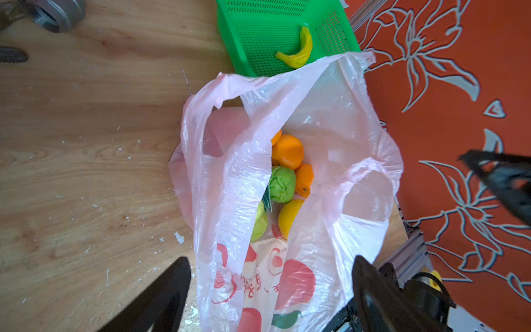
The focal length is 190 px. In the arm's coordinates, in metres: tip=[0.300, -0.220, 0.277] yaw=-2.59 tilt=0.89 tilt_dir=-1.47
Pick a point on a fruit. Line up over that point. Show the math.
Fruit: pixel (288, 151)
Going straight down, the gripper lands at: (212, 244)
Gap right in the image ≈ 0.157 m
Gap up in the image ≈ 0.150 m
Image right, in the arm's axes = (cos(yaw), sin(yaw)) = (cos(-2.59), sin(-2.59)) = (-0.852, -0.524)
Image up, in the arm's axes = (-sin(yaw), cos(yaw)) = (0.524, -0.852)
Move = gap right · image right + gap up · image up = 0.157 · (-0.852, -0.524) + 0.150 · (0.524, -0.852) = (-0.055, -0.210) m
Target = tip + move = (0.300, -0.220) + (-0.055, -0.210) = (0.245, -0.430) m
Length of the move = √((-0.055)² + (-0.210)²) = 0.217 m
Lined up already (within 0.02 m)? 0.217 ≥ 0.02, so no
